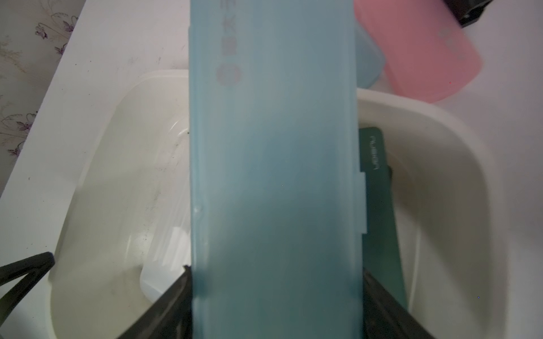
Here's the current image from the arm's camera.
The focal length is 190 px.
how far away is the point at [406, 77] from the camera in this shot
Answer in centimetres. 20.1 cm or so.
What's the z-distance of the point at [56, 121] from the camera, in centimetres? Estimated at 34.8 cm.
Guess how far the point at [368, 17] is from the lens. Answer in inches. That's 8.7 in.
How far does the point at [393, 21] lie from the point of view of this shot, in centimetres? It's 21.3 cm away.
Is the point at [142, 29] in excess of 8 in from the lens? Yep
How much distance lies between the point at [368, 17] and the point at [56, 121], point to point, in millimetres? About 531 mm apart.
